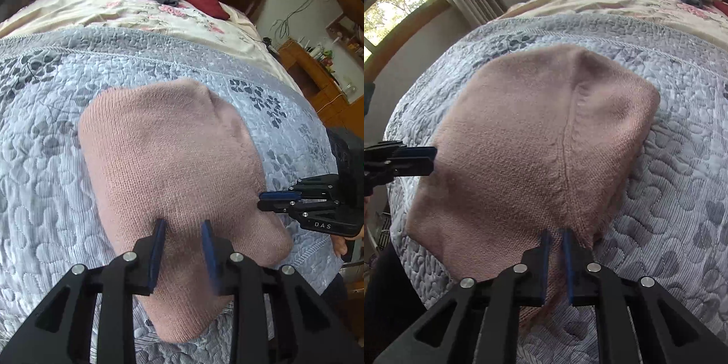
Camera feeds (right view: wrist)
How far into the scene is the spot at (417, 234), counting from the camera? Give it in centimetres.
15.4 cm
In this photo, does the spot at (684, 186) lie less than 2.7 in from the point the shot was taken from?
No
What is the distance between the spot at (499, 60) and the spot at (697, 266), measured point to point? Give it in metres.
0.285 m
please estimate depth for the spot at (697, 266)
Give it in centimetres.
8.7 cm
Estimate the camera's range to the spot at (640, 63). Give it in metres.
0.214 m
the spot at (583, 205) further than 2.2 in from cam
Yes
